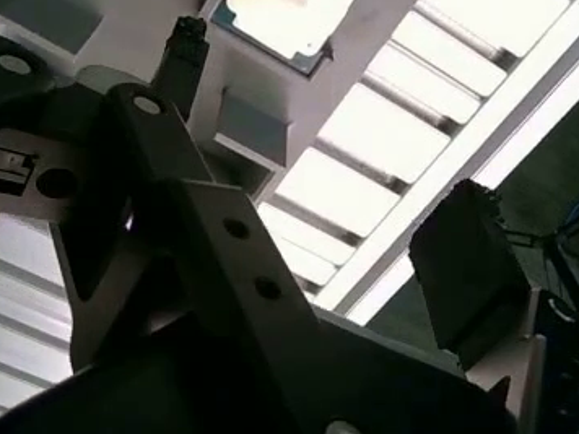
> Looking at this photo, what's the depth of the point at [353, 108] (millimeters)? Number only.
301
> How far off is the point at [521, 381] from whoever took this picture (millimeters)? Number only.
94
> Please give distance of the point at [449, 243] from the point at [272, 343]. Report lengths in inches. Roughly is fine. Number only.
3
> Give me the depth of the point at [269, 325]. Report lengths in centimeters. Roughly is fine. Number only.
7
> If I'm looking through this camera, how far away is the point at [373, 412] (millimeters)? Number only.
70
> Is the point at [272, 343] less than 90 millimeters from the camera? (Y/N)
Y.
